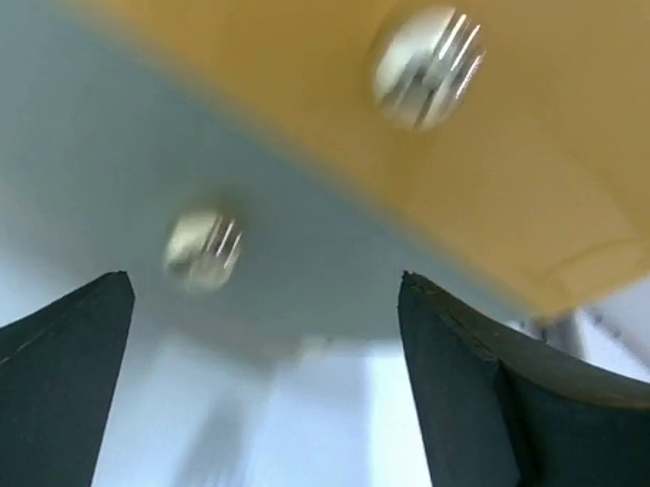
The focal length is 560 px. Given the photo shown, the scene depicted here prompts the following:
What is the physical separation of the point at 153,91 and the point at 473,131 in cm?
7.6

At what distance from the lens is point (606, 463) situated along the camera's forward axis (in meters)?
0.057

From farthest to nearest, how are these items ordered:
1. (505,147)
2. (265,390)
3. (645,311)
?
(645,311) → (265,390) → (505,147)

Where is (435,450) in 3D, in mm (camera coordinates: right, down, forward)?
(23, 43, 119)

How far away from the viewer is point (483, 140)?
0.441ft

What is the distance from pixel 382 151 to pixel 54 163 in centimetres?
8.8

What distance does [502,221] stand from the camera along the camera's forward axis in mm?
152

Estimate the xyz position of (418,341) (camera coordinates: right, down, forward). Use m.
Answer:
(0.021, 0.022, 0.131)

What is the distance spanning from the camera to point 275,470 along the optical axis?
20.0 cm

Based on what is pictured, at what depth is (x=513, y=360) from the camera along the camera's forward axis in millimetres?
88

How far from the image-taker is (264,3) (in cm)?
11.3

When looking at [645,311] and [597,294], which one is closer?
[597,294]

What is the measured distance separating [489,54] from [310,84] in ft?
0.128

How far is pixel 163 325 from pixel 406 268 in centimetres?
9.1

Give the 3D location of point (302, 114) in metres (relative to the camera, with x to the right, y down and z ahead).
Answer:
(-0.005, -0.031, 0.131)

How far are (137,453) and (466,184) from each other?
0.124 metres

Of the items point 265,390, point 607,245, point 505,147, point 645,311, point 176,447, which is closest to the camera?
point 505,147

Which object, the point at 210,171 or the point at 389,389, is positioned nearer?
the point at 210,171

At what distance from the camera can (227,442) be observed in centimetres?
19.2

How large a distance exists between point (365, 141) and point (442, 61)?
28 mm

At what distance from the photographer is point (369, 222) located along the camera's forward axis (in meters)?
0.155

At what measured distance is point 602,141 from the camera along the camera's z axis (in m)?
0.134

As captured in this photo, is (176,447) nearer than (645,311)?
Yes
